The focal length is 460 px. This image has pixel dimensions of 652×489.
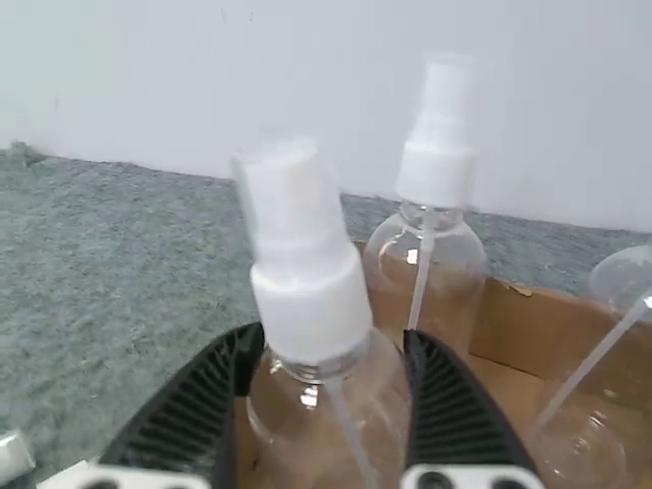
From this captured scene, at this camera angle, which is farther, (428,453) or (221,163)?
(221,163)

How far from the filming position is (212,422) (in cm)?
8.5

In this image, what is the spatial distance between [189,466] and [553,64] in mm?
315

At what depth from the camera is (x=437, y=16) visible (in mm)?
299

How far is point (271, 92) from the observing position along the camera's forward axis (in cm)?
35.7

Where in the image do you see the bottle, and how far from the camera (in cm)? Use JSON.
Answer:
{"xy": [307, 295], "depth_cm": 8.5}

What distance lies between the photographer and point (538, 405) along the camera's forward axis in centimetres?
21.4

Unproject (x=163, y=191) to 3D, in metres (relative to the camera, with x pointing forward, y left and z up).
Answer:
(0.390, 0.145, 0.046)

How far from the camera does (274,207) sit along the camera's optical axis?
0.082 meters

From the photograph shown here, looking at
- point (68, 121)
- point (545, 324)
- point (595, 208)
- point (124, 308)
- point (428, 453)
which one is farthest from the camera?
point (68, 121)

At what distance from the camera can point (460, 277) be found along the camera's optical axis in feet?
0.505

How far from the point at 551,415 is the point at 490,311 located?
0.051m

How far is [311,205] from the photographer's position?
3.33 inches

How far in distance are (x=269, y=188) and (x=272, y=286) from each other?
0.72 inches

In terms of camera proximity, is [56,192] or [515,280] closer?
[515,280]

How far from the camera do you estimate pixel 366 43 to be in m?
0.319

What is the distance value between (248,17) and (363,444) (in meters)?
0.316

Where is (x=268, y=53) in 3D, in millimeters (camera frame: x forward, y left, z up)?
(341, 49, 142)
